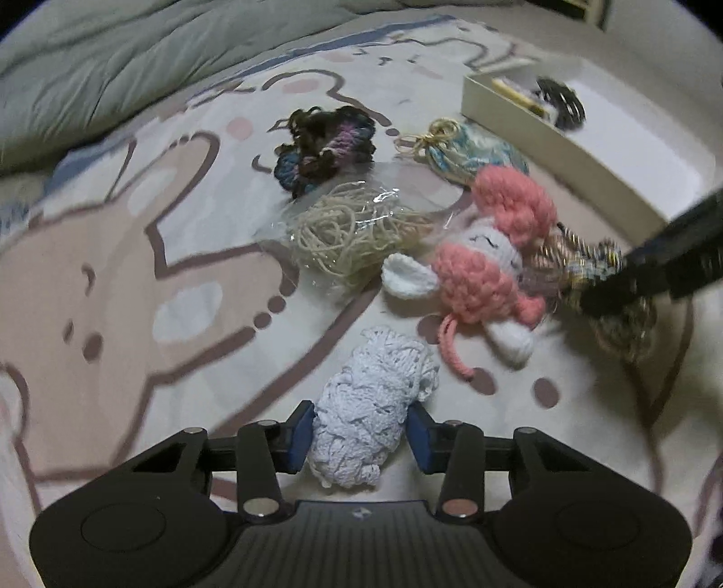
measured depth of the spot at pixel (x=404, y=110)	31 centimetres
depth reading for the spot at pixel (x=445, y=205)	24 centimetres
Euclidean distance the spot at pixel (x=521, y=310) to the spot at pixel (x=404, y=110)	26 centimetres
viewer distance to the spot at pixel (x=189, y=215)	26 centimetres
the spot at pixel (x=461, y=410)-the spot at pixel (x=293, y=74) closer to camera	The spot at pixel (x=461, y=410)
